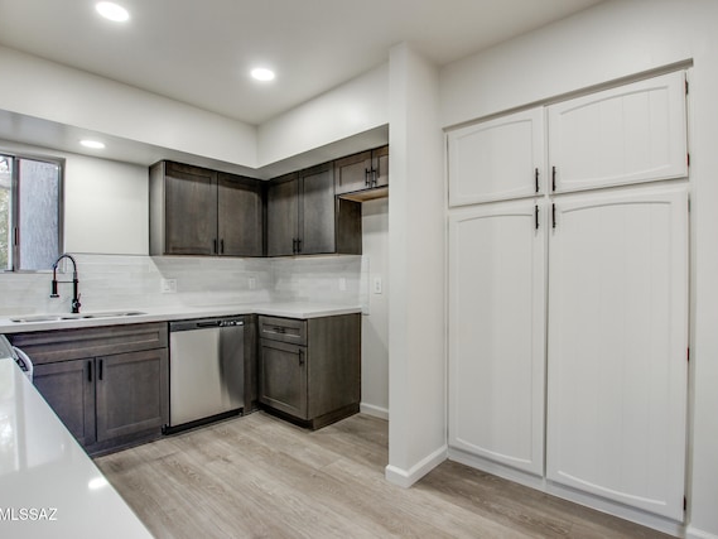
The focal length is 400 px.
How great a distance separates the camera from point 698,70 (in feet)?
5.66

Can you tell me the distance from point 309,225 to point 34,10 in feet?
6.80

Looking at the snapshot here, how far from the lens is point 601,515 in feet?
6.50

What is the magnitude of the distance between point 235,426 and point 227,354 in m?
0.56

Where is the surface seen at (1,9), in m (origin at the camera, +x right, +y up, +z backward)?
(-1.76, 1.28, -1.92)

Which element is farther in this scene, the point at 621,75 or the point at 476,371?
the point at 476,371

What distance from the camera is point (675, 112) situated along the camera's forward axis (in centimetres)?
179

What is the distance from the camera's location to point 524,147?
2226 millimetres

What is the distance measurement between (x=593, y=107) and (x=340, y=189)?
1.73m

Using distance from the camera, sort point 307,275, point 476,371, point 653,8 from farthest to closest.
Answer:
point 307,275 → point 476,371 → point 653,8

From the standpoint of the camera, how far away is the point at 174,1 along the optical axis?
1.91m

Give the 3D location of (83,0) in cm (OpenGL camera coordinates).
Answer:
(-133, 129, -189)

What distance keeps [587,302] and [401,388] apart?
3.53ft

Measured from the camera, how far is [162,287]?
3.42 meters

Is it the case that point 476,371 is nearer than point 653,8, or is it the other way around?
point 653,8

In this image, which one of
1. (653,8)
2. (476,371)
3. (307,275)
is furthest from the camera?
(307,275)

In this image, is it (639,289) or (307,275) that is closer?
(639,289)

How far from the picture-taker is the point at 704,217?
1.72 m

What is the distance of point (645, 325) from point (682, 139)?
841 mm

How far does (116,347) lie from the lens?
2631mm

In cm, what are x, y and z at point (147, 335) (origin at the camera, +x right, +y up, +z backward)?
(-150, -46, -277)

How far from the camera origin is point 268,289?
420cm

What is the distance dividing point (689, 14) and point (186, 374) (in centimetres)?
352
